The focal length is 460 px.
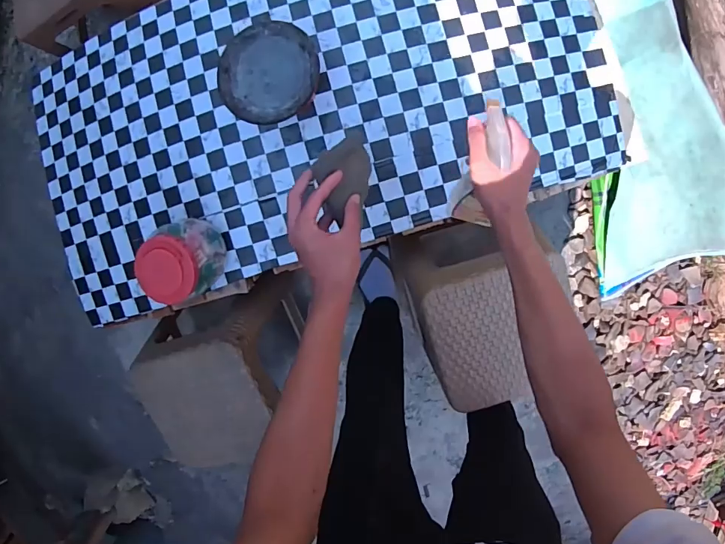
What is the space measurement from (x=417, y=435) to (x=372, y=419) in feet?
2.12

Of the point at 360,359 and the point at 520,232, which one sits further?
the point at 360,359

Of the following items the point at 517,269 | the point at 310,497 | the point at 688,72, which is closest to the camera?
the point at 310,497

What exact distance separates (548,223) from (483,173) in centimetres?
84.0

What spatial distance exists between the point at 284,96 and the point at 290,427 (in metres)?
0.47

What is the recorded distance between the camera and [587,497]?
0.34 m

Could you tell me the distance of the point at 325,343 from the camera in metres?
0.50

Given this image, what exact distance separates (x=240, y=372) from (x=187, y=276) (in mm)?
221

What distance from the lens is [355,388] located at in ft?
3.06

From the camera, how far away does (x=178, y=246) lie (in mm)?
706

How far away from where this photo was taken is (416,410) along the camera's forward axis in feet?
4.63

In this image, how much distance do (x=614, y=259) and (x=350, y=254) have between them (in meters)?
0.95

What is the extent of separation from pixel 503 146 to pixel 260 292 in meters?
0.71

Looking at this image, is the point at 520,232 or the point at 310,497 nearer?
the point at 310,497

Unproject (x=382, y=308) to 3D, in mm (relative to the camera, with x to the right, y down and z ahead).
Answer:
(53, 95, 1208)

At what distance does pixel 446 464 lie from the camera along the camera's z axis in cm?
142.3

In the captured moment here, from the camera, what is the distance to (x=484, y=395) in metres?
0.89

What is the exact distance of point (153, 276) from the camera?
70.3 centimetres

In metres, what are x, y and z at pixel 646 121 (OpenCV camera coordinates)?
(0.760, -0.395, 1.019)

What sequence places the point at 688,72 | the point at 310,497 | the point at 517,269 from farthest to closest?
the point at 688,72, the point at 517,269, the point at 310,497

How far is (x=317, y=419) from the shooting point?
463mm

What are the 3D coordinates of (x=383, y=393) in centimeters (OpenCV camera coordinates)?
(4.1, 25.5, 94.4)
